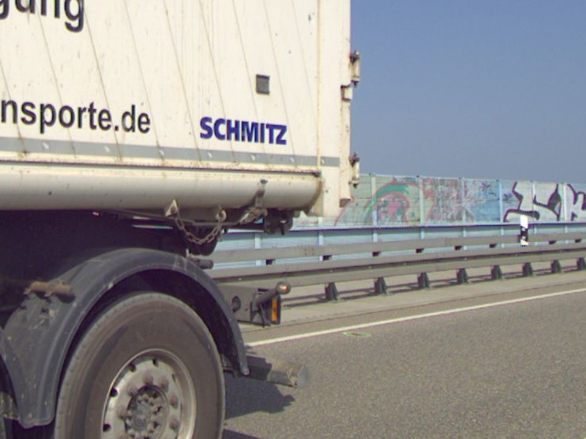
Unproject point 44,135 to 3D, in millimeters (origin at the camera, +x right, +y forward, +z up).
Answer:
(-909, 3032, 300)

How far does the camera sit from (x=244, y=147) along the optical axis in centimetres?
430

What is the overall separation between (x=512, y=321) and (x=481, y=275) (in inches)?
241

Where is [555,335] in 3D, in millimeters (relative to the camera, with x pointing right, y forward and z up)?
(2746, 10357, -1209)

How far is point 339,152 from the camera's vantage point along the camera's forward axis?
15.8 ft

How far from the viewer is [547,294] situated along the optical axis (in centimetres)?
1451

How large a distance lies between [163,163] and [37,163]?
29.4 inches

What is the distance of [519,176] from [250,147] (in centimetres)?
2140

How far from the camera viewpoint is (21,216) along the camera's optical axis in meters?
3.49

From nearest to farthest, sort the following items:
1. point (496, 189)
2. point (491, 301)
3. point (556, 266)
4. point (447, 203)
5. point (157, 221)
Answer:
point (157, 221), point (491, 301), point (556, 266), point (447, 203), point (496, 189)

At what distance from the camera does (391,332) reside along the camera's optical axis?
32.9 ft

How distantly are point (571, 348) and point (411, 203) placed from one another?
11040 mm

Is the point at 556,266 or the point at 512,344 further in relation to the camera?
the point at 556,266

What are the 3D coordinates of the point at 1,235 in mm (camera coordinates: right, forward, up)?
(-1202, 3376, -71)

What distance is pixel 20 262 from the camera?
3.62m

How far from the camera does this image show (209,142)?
12.5 feet

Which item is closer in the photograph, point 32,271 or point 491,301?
point 32,271

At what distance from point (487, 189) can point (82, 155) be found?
20488mm

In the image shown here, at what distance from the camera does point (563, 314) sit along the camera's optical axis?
1209 cm

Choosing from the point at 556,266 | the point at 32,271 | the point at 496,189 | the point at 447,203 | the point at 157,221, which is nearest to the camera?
the point at 32,271

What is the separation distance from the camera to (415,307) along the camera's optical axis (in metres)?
12.3

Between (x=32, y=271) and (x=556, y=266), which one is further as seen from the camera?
(x=556, y=266)

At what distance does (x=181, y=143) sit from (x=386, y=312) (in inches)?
330
